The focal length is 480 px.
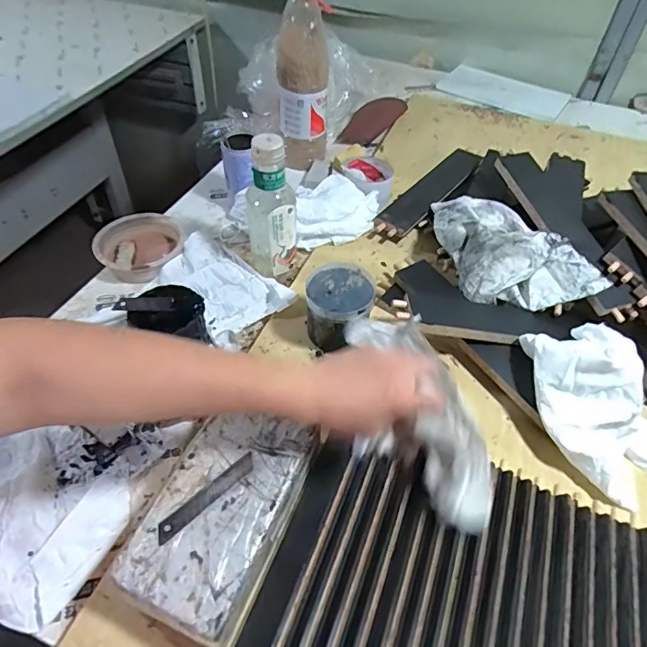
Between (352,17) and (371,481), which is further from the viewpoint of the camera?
(352,17)

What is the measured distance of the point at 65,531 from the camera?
17.70 inches

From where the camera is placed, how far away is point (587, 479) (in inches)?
19.77

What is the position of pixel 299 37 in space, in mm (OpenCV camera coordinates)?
(-40, -469, 781)

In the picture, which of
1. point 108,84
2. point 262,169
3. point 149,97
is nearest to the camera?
point 262,169

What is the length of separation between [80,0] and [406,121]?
0.875m

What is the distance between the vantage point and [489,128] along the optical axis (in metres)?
1.022

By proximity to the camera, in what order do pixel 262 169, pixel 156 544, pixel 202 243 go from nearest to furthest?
pixel 156 544 → pixel 262 169 → pixel 202 243

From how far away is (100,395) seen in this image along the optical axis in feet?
1.058

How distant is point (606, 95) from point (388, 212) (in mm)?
802

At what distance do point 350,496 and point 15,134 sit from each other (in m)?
0.919

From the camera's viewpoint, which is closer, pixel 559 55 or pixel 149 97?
pixel 559 55

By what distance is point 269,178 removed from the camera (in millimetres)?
593

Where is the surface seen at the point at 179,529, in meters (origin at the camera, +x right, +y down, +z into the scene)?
(-0.118, 0.169, 0.391)

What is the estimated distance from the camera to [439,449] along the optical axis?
16.31 inches

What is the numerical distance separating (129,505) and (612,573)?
44.3cm

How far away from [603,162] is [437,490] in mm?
883

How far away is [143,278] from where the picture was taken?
67.3 centimetres

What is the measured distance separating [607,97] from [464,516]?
119.8 cm

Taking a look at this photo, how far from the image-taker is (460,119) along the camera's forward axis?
103.9 centimetres

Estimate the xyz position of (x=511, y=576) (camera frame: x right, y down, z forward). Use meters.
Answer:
(0.155, 0.209, 0.393)

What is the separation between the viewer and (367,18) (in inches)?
44.45

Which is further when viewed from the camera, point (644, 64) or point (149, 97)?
point (149, 97)
